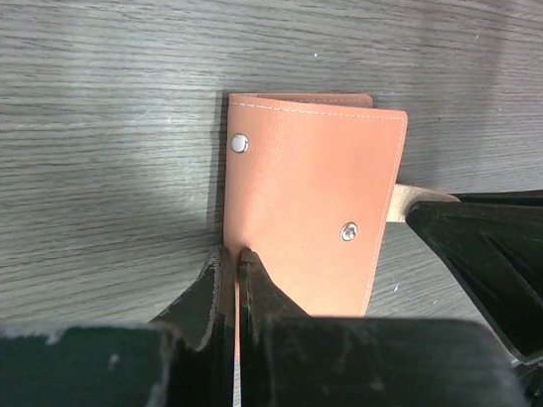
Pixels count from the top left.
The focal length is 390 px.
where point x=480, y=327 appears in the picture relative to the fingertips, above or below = below
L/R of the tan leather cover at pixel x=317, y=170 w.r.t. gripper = right
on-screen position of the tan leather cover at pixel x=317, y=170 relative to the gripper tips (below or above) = above
